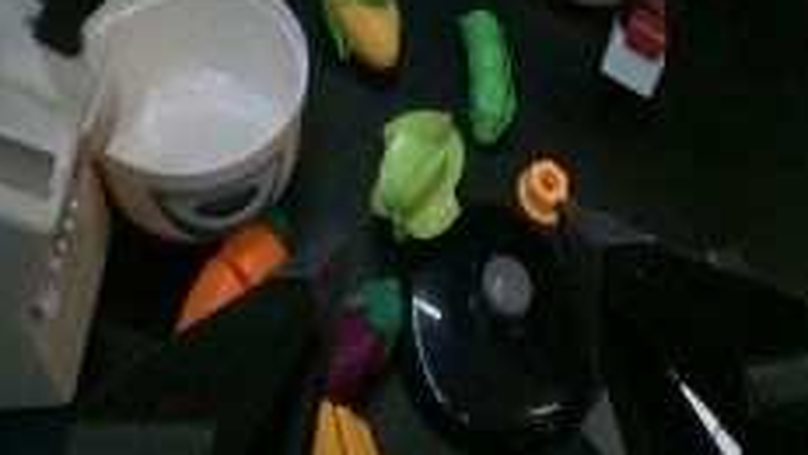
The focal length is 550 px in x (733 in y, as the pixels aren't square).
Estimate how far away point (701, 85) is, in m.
0.453
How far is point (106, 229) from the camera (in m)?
0.267
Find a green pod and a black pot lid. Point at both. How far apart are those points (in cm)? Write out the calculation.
Green pod: pixel (491, 99), depth: about 35.7 cm
Black pot lid: pixel (498, 344), depth: about 28.1 cm
Difference in the image plane: about 10.0 cm
Depth difference = 35.7 - 28.1 = 7.6 cm
Total distance = sqrt(difference in the image plane^2 + depth difference^2) = sqrt(10.0^2 + 7.6^2) = 12.6 cm
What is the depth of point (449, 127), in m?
0.332
